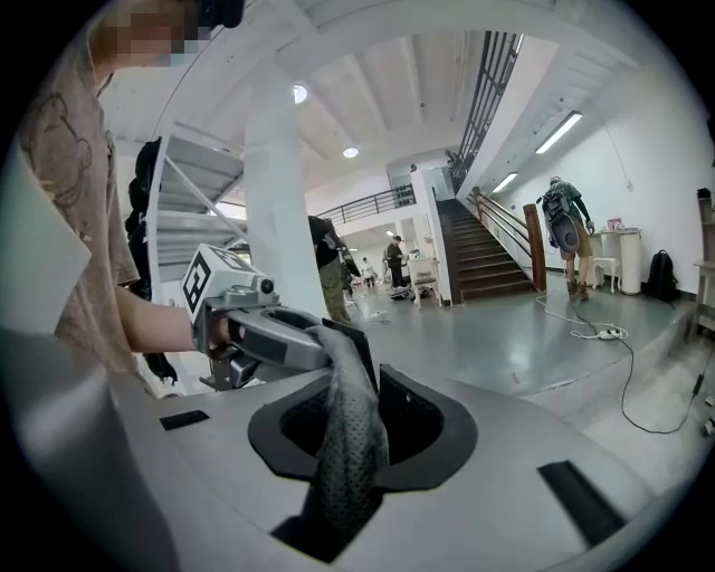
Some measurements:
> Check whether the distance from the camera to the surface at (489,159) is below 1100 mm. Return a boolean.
false
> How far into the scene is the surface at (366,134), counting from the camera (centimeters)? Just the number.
521.5
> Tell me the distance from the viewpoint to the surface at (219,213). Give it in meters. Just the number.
0.605
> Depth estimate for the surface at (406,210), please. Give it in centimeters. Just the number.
575.7
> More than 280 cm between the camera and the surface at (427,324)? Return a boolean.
false
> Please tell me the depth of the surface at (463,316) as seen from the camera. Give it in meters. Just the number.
1.778
